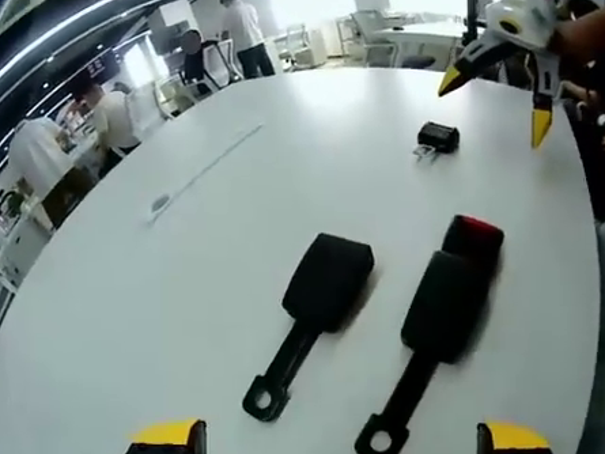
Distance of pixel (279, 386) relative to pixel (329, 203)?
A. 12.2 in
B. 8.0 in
B
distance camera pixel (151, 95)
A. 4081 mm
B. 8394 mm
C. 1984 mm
C
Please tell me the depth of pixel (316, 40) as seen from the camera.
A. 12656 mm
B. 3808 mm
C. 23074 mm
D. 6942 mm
B
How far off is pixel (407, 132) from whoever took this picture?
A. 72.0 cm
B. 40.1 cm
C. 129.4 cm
B
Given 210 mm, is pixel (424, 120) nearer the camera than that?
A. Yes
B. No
B
